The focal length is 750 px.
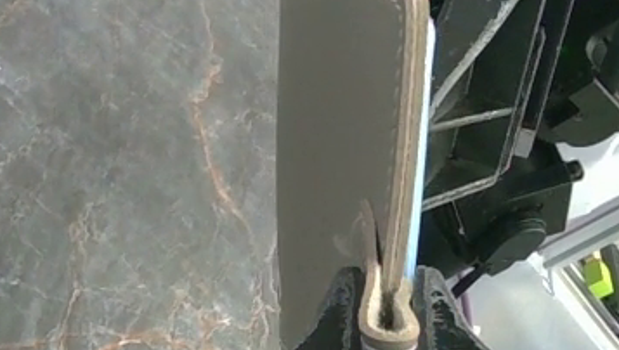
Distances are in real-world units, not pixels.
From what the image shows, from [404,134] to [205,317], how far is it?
0.270m

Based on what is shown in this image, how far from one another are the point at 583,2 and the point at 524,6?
0.116 metres

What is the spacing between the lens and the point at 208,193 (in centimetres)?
42.5

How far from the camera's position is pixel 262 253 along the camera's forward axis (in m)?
0.433

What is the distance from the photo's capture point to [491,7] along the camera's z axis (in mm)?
205

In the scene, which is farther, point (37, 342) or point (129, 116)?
point (129, 116)

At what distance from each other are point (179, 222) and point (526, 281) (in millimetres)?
479

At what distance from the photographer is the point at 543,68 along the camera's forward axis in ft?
0.780

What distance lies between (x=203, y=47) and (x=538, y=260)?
47.8cm

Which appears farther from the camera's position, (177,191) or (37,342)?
(177,191)

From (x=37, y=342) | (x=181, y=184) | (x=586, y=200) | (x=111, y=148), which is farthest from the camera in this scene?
(x=586, y=200)

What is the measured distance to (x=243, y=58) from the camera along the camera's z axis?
0.535 m

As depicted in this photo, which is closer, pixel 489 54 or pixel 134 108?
pixel 489 54

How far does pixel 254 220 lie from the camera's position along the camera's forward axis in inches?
17.36

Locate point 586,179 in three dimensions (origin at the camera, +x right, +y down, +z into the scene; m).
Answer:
(0.166, 0.003, 0.431)

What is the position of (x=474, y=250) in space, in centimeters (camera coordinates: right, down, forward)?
(10.5, 4.8, 46.4)

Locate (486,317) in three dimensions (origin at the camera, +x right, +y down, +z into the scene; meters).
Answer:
(0.152, 0.123, 0.627)

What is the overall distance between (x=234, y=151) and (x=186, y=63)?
0.063m

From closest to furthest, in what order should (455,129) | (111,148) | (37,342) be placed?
1. (455,129)
2. (37,342)
3. (111,148)

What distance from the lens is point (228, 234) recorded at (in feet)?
1.369

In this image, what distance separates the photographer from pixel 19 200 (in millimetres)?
323

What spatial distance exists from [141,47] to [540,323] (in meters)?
0.483

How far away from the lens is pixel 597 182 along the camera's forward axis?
43.4cm
